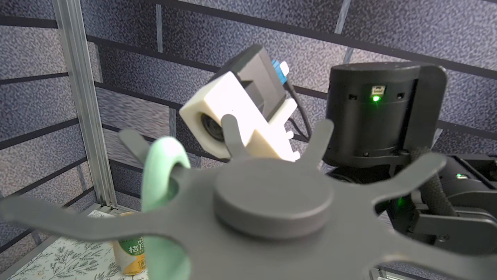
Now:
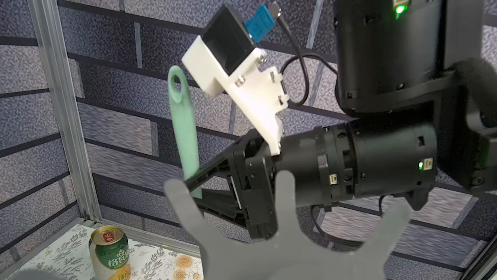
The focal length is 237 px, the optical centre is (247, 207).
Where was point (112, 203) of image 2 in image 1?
[128, 190]
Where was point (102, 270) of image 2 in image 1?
[123, 255]
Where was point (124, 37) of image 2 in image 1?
[145, 19]
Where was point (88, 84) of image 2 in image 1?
[107, 68]
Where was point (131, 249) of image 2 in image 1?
hidden
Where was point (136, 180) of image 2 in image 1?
hidden
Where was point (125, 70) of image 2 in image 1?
[145, 54]
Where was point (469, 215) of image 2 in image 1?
hidden
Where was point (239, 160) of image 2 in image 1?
moved
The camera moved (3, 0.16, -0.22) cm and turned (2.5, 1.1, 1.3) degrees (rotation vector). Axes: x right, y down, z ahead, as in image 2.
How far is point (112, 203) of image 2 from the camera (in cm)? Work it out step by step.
Match in image 1: (128, 190)
Lens distortion: small
Corrected for the turn = (128, 190) rotated by (-2.5, -1.1, -1.3) degrees = (122, 203)
Parallax in x = 122 − 112 = 10 px
Pixels from centre = 122 − 247 = -125 px
Depth = (focal length × move right − pixels from centre × move ahead) / parallax = (237 × 3 − (-125) × (-0.22)) / 10 = (711 − 27.5) / 10 = 683.5 / 10 = 68.3 cm
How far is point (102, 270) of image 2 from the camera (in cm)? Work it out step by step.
Match in image 1: (123, 255)
Lens distortion: small
Corrected for the turn = (123, 255) rotated by (-2.5, -1.1, -1.3) degrees = (117, 269)
Parallax in x = 117 − 102 = 15 px
Pixels from centre = 117 − 247 = -130 px
Depth = (focal length × move right − pixels from centre × move ahead) / parallax = (237 × 3 − (-130) × (-0.22)) / 15 = (711 − 28.6) / 15 = 682.4 / 15 = 45.5 cm
